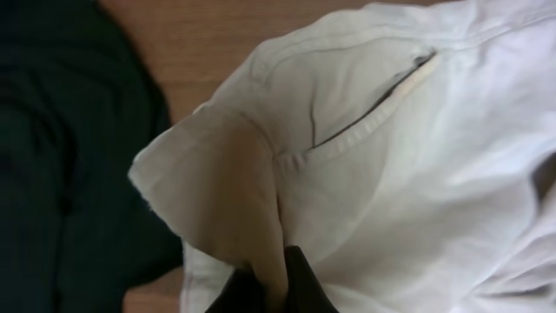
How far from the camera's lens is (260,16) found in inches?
10.31

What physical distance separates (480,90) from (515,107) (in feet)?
0.104

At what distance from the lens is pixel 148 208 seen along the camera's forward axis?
0.268 m

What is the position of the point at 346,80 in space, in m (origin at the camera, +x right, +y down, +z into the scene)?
(0.053, -0.061, 0.224)

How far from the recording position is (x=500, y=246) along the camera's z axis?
21.5cm

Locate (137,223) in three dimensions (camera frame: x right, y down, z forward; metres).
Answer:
(-0.135, 0.063, 0.268)

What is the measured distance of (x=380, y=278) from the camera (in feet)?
0.687

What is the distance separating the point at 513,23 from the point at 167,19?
0.309 metres

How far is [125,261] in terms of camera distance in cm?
27.1

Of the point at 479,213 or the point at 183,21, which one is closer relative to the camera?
the point at 479,213

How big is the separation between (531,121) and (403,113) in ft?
0.356

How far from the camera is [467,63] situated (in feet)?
0.765

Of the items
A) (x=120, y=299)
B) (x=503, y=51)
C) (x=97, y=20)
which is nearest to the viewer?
(x=503, y=51)

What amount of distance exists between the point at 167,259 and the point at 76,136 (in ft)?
0.472

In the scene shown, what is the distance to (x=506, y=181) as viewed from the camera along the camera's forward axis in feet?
0.740

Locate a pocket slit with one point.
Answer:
(380,101)

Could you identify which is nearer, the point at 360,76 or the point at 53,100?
the point at 360,76

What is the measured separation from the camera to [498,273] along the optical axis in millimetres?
218
